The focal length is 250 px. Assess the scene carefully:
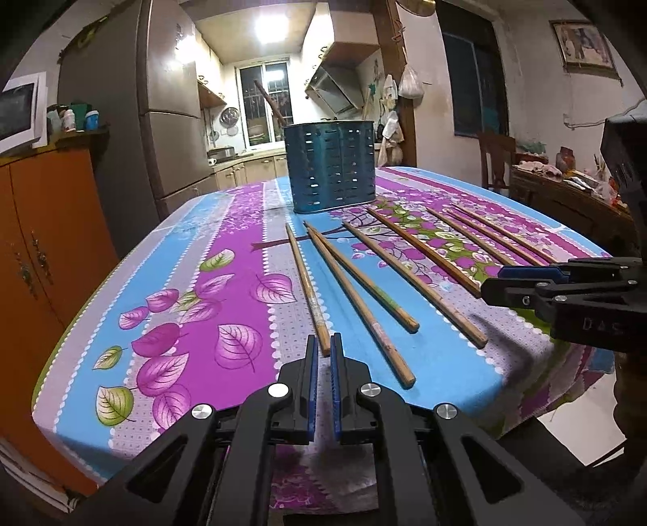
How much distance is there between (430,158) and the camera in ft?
4.881

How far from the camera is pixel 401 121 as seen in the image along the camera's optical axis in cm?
140.2

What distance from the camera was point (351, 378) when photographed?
0.090 metres

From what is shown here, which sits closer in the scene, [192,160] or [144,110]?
[144,110]

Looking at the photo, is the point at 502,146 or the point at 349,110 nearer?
the point at 502,146

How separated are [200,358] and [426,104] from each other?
1.847 meters

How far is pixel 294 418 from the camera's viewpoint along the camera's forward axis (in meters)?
0.070

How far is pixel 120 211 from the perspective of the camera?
2.385 ft

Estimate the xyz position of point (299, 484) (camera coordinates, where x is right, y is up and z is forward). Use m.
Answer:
(-0.010, -0.094, 0.083)

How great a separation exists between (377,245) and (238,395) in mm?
191

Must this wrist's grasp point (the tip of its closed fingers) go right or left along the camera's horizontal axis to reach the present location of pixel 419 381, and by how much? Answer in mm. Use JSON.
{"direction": "right", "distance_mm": 52}

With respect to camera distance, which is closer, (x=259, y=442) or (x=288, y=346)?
(x=259, y=442)

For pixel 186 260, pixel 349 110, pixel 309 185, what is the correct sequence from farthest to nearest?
1. pixel 349 110
2. pixel 309 185
3. pixel 186 260

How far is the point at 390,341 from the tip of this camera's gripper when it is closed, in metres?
0.042

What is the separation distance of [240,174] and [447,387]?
282.6 cm

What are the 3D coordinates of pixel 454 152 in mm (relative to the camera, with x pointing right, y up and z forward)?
(981, 918, 1504)

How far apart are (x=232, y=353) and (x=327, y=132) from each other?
12.54 inches

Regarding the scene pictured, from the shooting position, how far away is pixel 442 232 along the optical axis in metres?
0.278

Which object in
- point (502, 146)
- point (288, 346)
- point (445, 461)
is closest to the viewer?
point (445, 461)

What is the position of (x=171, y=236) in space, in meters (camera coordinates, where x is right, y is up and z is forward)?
(-0.274, 0.072, 0.389)

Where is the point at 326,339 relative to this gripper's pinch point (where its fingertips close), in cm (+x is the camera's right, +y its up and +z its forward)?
(0.3, -0.4, 1.9)

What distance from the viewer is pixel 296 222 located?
1.159ft

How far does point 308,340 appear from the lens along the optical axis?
0.121 meters

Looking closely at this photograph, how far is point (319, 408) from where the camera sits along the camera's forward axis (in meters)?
0.112

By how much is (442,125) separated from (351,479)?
1941 millimetres

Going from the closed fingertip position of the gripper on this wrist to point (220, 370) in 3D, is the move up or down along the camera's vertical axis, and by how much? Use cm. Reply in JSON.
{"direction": "down", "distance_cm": 2.4}

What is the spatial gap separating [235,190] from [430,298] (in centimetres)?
67.2
